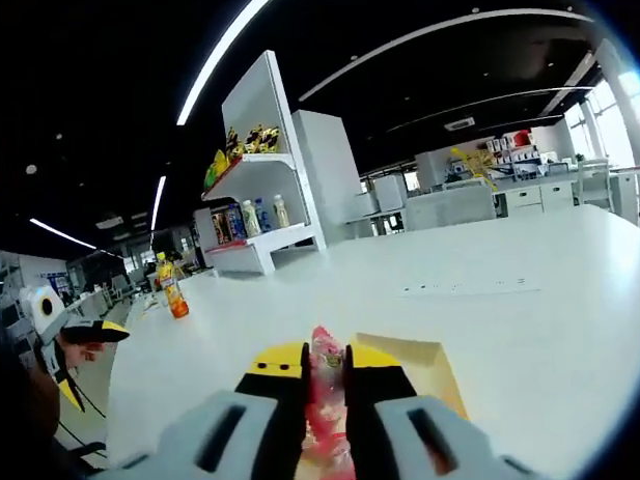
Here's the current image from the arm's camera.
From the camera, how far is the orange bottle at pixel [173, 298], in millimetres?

about 567 mm

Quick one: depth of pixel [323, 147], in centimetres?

about 300.1 cm

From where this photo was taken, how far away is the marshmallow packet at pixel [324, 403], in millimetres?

about 80 mm

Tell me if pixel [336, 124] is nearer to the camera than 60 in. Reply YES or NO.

NO

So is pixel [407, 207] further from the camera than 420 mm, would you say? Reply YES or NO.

YES

